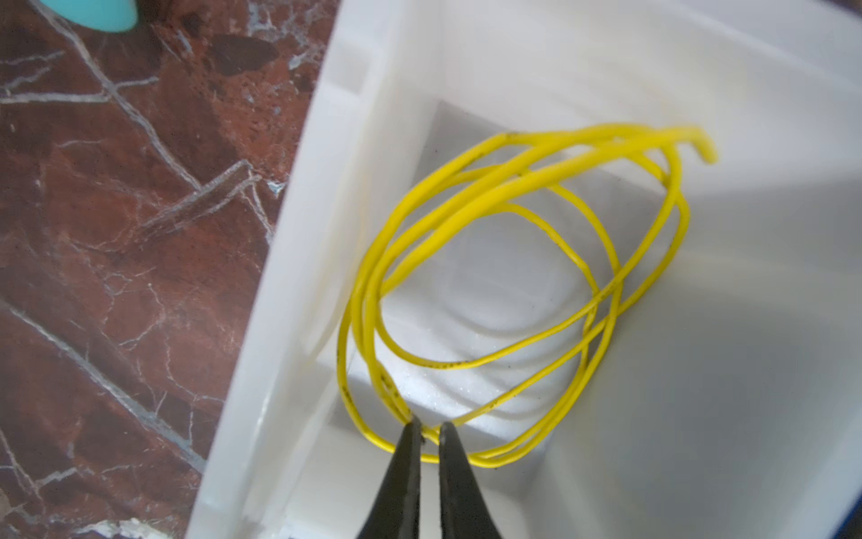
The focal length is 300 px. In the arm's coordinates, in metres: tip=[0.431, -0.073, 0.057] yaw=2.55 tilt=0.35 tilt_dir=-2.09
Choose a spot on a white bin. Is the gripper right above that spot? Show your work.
White bin: pixel (321, 243)
Going straight down, the gripper lands at: (428, 375)
Error right in the picture ≈ -0.019 m
Error up in the picture ≈ 0.060 m
Picture right, in the arm's axes = (cos(yaw), sin(yaw)) = (cos(2.55), sin(2.55)) = (-0.830, 0.558)
Picture up, in the arm's axes = (-sin(yaw), cos(yaw)) = (-0.558, -0.830)
Move = error right * picture right + error up * picture up = -0.019 * (-0.830, 0.558) + 0.060 * (-0.558, -0.830) = (-0.018, -0.060) m
New position = tip + move = (0.431, -0.073) + (-0.018, -0.060) = (0.413, -0.133) m
Length of the move = sqrt((-0.018)^2 + (-0.060)^2) = 0.063 m
Lined up (within 0.02 m)? 0.063 >= 0.02, so no
